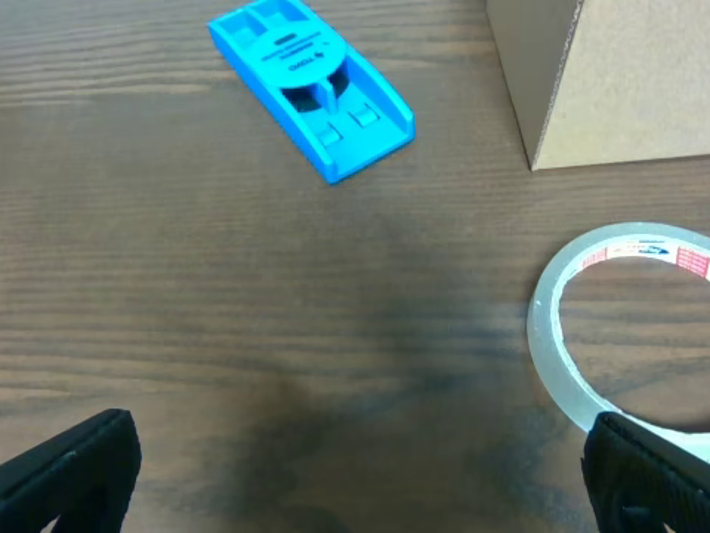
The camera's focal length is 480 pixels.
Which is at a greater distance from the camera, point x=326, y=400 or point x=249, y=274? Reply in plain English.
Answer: Between point x=326, y=400 and point x=249, y=274, the more distant from the lens is point x=249, y=274.
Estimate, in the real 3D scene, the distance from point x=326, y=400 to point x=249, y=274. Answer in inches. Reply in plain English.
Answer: The vector from point x=326, y=400 to point x=249, y=274 has a length of 2.7 inches.
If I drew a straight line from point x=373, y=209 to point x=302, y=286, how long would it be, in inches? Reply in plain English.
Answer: Going straight from point x=373, y=209 to point x=302, y=286 covers 2.0 inches.
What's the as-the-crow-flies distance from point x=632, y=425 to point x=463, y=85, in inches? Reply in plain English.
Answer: Going straight from point x=632, y=425 to point x=463, y=85 covers 8.7 inches.
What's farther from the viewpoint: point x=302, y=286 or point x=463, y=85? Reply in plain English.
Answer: Comparing how far point x=302, y=286 and point x=463, y=85 are from the camera, the farther is point x=463, y=85.
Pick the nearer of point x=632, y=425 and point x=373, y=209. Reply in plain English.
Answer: Of the two, point x=632, y=425 and point x=373, y=209, the one nearest the camera is point x=632, y=425.
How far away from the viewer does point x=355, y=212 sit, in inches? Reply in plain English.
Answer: The distance between the camera and point x=355, y=212 comes out to 9.0 inches.
